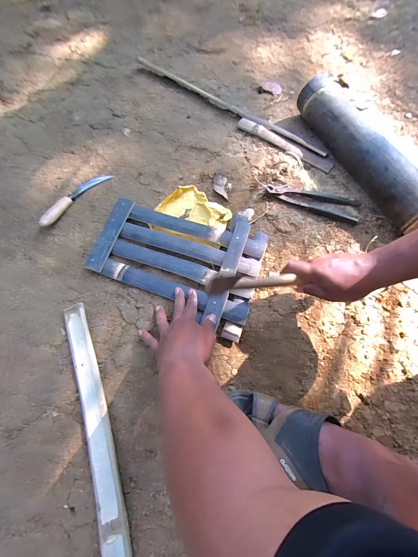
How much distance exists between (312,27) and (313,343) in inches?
45.26

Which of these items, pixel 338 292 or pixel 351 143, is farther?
pixel 351 143

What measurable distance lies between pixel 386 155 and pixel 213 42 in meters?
0.77

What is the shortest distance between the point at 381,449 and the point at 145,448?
34.3 cm

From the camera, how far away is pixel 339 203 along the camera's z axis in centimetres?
57.9

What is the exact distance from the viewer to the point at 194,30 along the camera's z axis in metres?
0.91

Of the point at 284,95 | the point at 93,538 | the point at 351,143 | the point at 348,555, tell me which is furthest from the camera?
the point at 284,95

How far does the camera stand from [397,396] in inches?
16.84

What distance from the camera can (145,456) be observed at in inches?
15.45

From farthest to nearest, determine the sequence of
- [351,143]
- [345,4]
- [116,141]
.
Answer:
[345,4] → [116,141] → [351,143]

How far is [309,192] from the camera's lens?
585 mm

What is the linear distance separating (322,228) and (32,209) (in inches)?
26.48

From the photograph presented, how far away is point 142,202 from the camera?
583 mm

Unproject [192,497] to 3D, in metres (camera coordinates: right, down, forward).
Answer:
(-0.010, 0.131, 0.147)

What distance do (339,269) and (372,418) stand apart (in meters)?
0.27

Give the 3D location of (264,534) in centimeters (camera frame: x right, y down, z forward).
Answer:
(2.6, 12.0, 11.5)

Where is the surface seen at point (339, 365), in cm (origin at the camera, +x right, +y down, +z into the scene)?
(23.7, 15.9, 45.0)

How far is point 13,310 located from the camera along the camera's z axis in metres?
0.49

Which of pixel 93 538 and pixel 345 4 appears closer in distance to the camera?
pixel 93 538

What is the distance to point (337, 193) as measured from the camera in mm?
592

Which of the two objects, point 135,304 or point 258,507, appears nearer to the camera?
point 258,507

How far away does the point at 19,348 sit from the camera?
18.08 inches

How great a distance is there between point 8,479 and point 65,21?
59.00 inches
